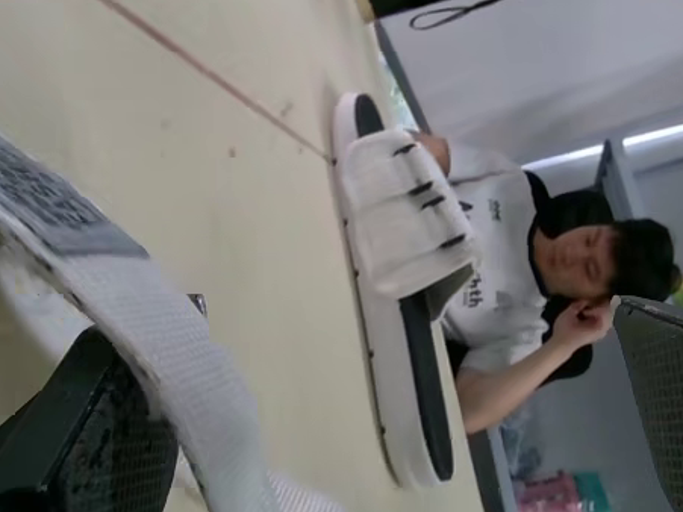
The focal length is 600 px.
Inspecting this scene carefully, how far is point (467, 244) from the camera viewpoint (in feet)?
1.151

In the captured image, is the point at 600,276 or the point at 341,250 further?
the point at 600,276

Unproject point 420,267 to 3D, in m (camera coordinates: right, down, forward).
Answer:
(0.047, 0.007, 0.351)

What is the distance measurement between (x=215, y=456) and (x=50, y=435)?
23 mm

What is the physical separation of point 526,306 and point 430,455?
84.6 cm

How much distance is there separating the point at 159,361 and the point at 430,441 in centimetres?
28.5

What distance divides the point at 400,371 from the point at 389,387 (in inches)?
0.41

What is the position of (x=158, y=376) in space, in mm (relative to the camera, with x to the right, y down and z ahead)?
(-21, 14, 70)

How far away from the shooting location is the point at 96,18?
182 mm

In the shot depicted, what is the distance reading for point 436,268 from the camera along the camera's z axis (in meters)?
0.350

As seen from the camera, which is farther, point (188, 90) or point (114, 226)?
point (188, 90)

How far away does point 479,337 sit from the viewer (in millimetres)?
1136

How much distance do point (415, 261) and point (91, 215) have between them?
270 mm

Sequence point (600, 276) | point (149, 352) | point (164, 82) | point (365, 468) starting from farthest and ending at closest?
point (600, 276) > point (365, 468) > point (164, 82) > point (149, 352)

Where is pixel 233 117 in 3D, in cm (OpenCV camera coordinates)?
(-4.5, -5.9, 25.7)

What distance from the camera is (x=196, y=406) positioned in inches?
2.93

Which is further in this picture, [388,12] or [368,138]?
[388,12]

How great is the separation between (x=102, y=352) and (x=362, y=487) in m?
0.242

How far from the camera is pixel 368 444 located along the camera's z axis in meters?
0.315

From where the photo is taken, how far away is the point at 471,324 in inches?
43.97

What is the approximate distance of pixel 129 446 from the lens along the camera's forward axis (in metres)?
0.070

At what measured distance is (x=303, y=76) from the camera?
372mm

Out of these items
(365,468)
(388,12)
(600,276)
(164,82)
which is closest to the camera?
(164,82)
